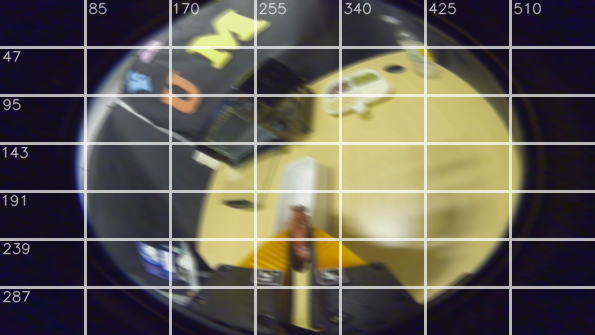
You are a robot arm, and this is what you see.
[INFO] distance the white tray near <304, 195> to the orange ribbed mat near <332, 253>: 0.173 m
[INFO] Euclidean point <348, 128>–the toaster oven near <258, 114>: 0.180 m
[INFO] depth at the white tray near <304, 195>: 0.259 m
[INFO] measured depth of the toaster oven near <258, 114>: 0.258 m
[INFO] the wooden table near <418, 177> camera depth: 0.155 m
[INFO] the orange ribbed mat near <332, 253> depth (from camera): 0.087 m
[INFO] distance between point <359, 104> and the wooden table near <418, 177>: 0.202 m
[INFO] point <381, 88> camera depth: 0.242 m
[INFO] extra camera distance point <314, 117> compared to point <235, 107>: 0.130 m
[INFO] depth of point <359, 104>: 0.265 m
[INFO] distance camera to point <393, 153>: 0.196 m
